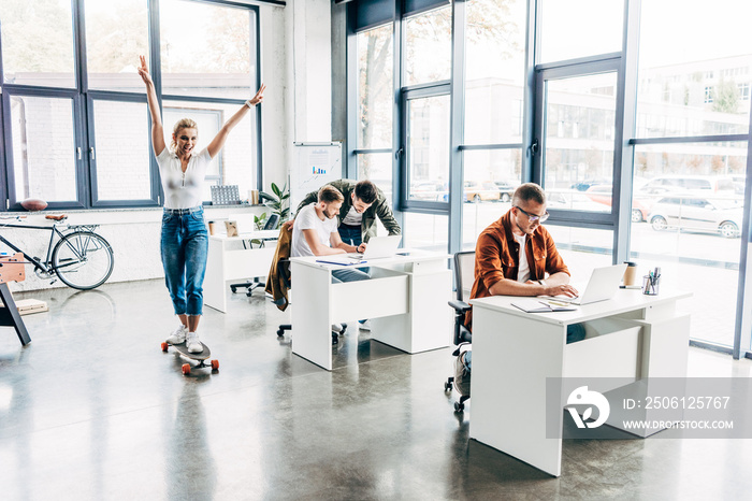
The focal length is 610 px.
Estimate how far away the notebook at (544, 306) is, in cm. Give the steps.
Opposite edges: (512, 305), (575, 305)
True size: about 30.6 cm
Apparent size = 575 - 512 = 63 px
Distance = focal length * true size / apparent size = 610 * 30.6 / 63 = 296.3 cm
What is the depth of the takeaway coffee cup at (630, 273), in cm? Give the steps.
Opposite edges: (631, 261), (628, 286)
True size: about 14.6 cm
Apparent size = sqrt((631 - 628)^2 + (286 - 261)^2) = 25 px
Distance = focal length * true size / apparent size = 610 * 14.6 / 25 = 356.2 cm
